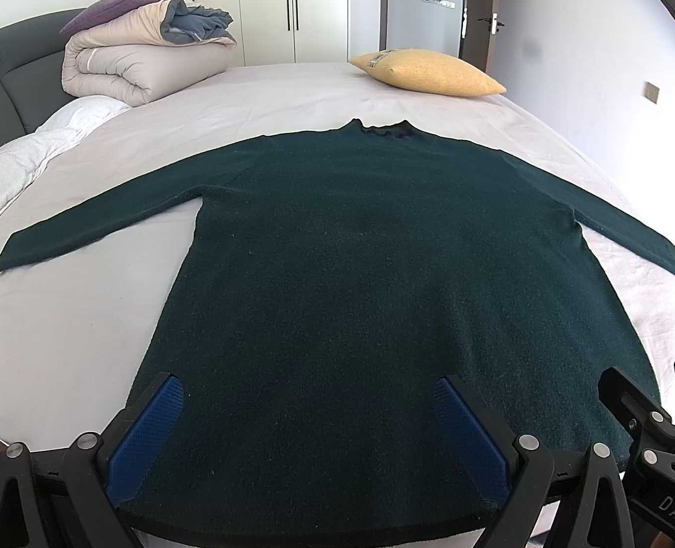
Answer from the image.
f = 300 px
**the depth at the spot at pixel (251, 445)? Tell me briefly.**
Depth: 16.8 cm.

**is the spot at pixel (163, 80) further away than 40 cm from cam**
yes

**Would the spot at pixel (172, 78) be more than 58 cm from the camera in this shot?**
yes

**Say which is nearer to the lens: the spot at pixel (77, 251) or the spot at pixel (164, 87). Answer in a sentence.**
That would be the spot at pixel (77, 251).

